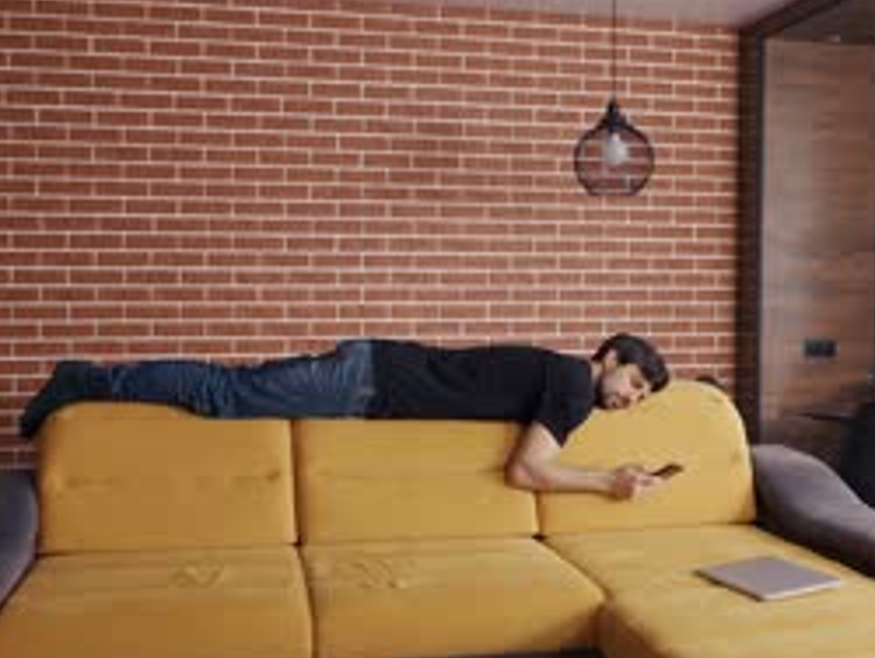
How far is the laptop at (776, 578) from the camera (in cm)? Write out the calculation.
Opposite edges: (695, 570), (840, 582)
True size ≈ 34.4 cm
Size in the image = √((840 - 695)² + (582 - 570)²) = 145 px
Focal length ≈ 1170 px
Depth = focal length · true size / size in the image = 1170 · 34.4 / 145 = 277.6 cm
